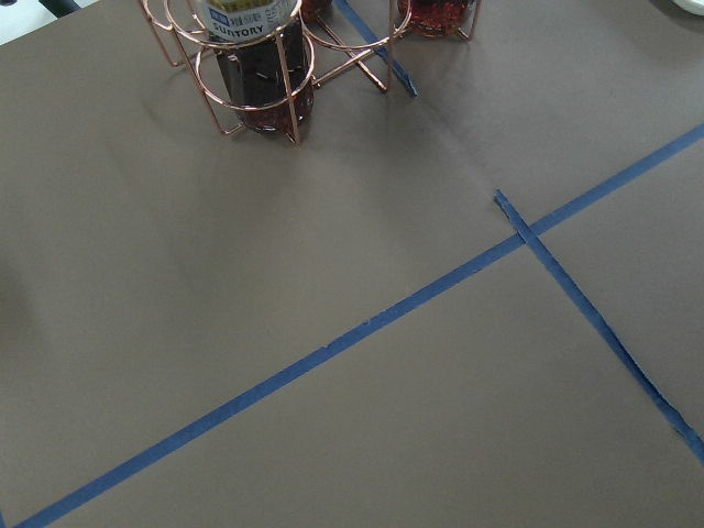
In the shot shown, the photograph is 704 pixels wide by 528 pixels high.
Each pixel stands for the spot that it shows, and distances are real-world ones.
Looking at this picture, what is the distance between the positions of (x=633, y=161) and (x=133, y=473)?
424 millimetres

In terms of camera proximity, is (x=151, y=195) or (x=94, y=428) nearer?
(x=94, y=428)

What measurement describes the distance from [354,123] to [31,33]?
0.319m

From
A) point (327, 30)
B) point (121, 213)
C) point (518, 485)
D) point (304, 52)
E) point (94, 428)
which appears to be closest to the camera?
point (518, 485)

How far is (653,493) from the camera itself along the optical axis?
0.313 m

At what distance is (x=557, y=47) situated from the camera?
0.435m

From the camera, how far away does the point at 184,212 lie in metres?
0.396

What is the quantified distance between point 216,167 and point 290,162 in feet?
0.198

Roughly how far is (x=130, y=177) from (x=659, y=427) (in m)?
0.422

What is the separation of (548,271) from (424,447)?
152 millimetres

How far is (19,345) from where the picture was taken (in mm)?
365

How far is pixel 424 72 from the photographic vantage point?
43.2cm

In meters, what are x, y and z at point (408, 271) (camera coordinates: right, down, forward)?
(0.041, 0.004, 0.371)

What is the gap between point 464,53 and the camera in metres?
0.437

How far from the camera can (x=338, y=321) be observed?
36.0 cm

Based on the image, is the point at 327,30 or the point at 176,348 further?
the point at 327,30

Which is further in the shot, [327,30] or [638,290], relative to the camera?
[327,30]

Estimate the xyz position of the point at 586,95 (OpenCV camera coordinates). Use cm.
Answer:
(19.2, -14.0, 41.7)

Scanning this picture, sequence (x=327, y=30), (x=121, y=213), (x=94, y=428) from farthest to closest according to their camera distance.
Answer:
(x=327, y=30) > (x=121, y=213) > (x=94, y=428)

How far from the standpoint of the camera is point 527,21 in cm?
44.6

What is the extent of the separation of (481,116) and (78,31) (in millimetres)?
372

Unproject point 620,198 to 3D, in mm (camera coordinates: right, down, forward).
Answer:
(202, -51, 383)

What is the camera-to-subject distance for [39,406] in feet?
1.148
